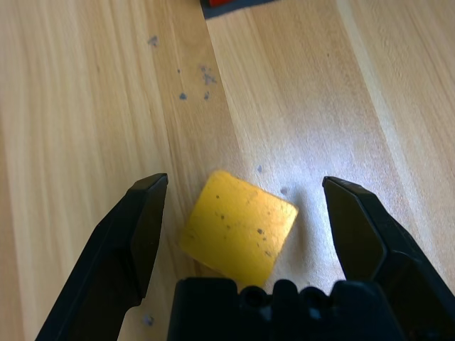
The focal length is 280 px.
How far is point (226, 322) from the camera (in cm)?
5.7
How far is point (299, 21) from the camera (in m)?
0.173
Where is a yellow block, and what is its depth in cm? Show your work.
Position in the image: (239, 225)
Edges: (194, 208), (279, 250)
Size in the image = √((279 - 194)² + (250 - 208)²) = 95 px
True size ≈ 3.9 cm
Distance from the camera = focal length · true size / size in the image = 280 · 3.9 / 95 = 11.5 cm
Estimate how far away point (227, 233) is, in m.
0.114
